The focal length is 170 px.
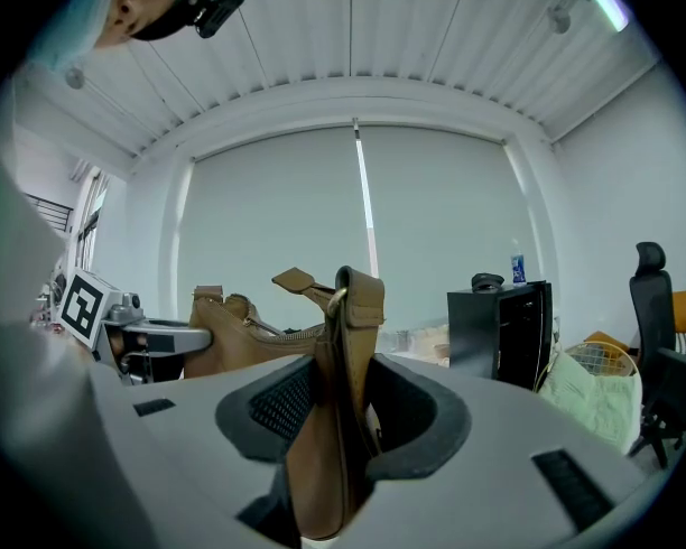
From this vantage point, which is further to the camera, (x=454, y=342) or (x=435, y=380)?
(x=454, y=342)

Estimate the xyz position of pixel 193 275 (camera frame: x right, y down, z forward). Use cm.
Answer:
(-130.2, 1.7, 119.6)

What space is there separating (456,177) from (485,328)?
51.63 inches

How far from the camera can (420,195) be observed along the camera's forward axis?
118.8 cm

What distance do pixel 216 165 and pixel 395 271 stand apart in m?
1.94

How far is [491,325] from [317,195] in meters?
1.34

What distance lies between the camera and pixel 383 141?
48.34 inches

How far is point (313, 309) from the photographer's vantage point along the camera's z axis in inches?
46.38

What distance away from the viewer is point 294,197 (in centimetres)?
122.2

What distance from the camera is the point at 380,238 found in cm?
117.7

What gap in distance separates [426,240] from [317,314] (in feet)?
3.16

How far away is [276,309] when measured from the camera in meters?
1.18

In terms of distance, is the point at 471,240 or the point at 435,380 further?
the point at 471,240

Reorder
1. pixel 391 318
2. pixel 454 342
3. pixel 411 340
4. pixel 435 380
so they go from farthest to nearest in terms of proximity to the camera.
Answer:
pixel 411 340 > pixel 391 318 > pixel 454 342 > pixel 435 380

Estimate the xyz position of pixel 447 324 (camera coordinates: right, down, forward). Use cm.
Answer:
(80.2, 39.0, 114.9)

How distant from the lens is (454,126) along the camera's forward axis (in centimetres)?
116.4

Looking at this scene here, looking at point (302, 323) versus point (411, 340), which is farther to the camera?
point (411, 340)

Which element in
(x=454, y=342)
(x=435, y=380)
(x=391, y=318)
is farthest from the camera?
(x=391, y=318)

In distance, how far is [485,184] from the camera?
3.881ft

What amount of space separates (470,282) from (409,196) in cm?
83.1

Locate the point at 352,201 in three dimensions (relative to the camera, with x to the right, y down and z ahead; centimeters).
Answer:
(7.1, -55.7, 121.1)

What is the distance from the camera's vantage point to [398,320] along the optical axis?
1130 mm

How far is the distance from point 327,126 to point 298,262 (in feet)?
4.18
